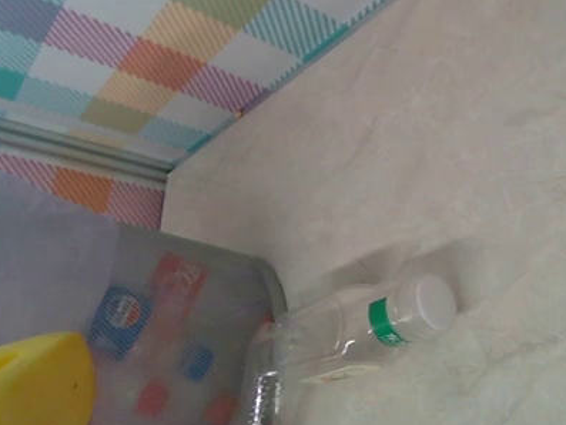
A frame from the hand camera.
> I want to know the distance between the gripper fingertips and the bin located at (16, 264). [centimetres] Format: JSON
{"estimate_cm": 40.3}
> How far forward along the gripper's axis does the white-capped bottle located at (340, 338) sit relative to the gripper's fingertips (centimetres)? Format: JSON
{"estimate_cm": 24.1}
> Should the end effector go left or right so it's aligned with the white-capped bottle located at (340, 338)? Format: JSON
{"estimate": "left"}
